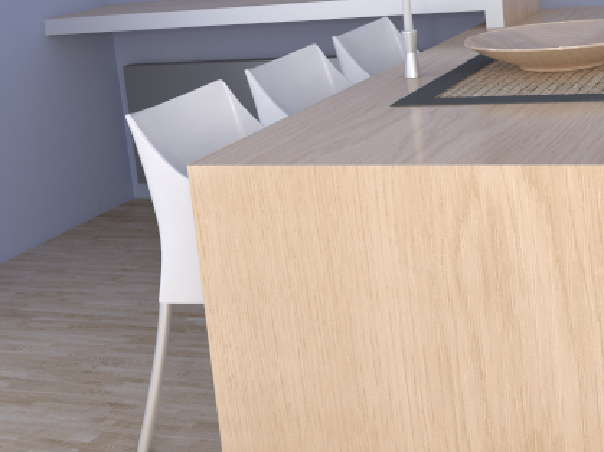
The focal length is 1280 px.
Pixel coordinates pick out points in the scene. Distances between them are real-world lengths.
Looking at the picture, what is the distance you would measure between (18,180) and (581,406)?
2.93 m

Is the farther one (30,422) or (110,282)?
(110,282)

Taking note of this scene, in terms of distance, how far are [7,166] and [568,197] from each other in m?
2.93

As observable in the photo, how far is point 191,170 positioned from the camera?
8.41ft

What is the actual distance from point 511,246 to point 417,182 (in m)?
0.21

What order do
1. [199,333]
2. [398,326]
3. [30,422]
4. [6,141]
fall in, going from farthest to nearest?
[6,141] > [199,333] > [30,422] > [398,326]

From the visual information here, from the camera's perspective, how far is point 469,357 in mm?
2421

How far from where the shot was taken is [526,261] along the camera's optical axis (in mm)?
2318

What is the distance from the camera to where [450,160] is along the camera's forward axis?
236cm

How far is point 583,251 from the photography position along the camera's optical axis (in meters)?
2.27

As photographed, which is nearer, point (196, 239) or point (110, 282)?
point (196, 239)

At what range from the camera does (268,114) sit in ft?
10.8

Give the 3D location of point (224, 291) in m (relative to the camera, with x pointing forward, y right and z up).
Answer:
(2.61, -0.16, -0.13)

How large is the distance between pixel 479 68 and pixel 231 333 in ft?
3.72

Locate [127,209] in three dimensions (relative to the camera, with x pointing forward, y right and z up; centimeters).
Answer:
(531, -72, 7)

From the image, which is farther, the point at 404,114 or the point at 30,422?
the point at 30,422

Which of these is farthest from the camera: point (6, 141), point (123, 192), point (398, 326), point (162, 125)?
point (123, 192)

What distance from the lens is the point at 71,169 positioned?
5084 millimetres

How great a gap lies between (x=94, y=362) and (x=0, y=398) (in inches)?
11.7

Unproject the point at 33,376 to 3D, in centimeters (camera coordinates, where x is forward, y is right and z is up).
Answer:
(355, -74, -41)

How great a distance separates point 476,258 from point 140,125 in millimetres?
911

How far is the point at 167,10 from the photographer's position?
4.68 meters

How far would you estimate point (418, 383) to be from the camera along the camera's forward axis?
2482 mm
